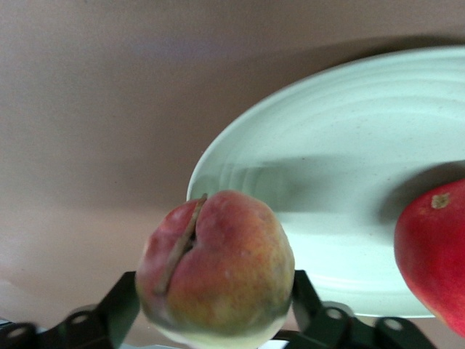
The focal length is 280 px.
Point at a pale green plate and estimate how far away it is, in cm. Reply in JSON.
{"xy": [349, 182], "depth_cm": 16.2}
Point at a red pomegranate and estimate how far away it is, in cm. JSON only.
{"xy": [436, 251], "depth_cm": 12.7}
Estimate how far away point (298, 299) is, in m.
0.130
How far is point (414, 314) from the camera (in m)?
0.225
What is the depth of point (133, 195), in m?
0.225
